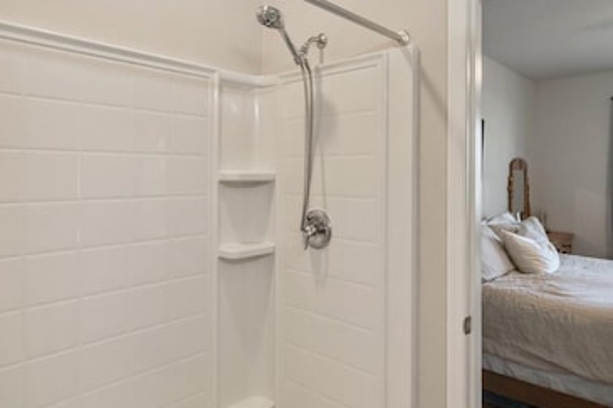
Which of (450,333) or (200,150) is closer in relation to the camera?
(450,333)

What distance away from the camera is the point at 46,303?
1.34 m

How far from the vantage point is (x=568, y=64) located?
437cm

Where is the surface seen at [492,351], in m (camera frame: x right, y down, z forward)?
(1.08, 0.84, 2.70)

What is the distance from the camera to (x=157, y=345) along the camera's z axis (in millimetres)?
1580

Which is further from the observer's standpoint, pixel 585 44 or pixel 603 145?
pixel 603 145

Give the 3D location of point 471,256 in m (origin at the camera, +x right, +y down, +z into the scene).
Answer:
(0.49, 0.15, 1.35)

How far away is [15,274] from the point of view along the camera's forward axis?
128 cm

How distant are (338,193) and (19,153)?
3.15ft

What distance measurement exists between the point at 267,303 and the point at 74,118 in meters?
0.98

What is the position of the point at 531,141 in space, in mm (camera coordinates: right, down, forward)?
(2543, -715, 5049)

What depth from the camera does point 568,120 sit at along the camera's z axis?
493 cm

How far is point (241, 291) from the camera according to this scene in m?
1.81

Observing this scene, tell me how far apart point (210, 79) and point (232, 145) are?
261 mm

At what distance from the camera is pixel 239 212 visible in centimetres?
180

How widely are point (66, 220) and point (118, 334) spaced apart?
402 millimetres

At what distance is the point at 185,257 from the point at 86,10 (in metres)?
0.86

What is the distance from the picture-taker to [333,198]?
1.61 m

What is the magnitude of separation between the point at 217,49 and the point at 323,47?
0.42 meters

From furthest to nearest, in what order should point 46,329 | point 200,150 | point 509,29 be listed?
point 509,29, point 200,150, point 46,329

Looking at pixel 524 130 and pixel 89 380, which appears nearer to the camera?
pixel 89 380

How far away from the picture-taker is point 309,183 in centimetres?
165

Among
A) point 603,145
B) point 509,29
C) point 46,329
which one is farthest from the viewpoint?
point 603,145
